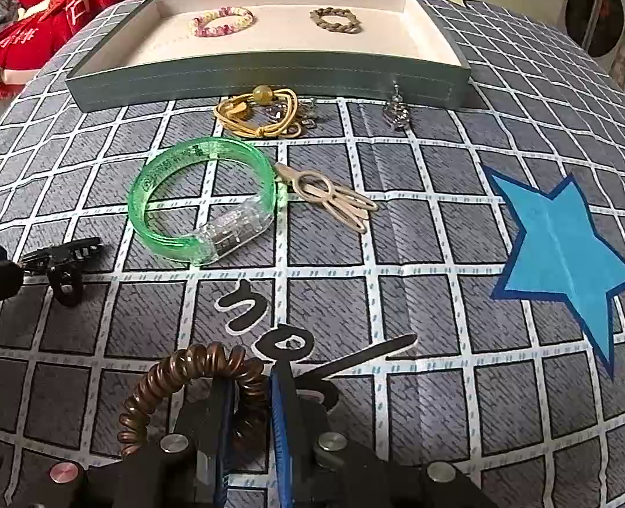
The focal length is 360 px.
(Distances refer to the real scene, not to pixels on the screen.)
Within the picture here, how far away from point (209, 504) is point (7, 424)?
13.4 centimetres

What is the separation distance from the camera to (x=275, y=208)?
6.90 inches

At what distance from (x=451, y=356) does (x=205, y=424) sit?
10.2cm

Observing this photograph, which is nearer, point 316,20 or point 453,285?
point 453,285

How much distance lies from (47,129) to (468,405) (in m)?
0.341

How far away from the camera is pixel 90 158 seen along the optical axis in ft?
0.648

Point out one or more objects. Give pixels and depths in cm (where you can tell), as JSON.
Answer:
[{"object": "small silver charm", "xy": [395, 108], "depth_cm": 21.5}, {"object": "pink-and-cream beaded bracelet", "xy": [223, 19]}, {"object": "olive chain-link bracelet", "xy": [333, 19]}, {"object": "round bead", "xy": [263, 94], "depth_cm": 21.4}, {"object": "beige looped hairpin", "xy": [331, 191], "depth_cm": 17.4}]

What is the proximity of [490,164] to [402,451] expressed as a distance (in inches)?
6.68

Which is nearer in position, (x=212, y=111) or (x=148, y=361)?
(x=148, y=361)

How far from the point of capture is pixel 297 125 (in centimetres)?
20.5

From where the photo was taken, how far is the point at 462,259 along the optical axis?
162mm

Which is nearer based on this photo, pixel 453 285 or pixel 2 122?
pixel 453 285

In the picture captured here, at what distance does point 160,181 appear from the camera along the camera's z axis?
183 millimetres

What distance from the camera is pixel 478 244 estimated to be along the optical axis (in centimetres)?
16.7

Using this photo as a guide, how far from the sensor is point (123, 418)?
104mm

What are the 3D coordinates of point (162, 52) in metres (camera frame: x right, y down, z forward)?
(-0.127, -0.187, 0.270)

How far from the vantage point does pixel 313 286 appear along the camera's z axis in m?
0.152

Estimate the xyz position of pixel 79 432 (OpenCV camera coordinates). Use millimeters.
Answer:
(-93, 73, 111)
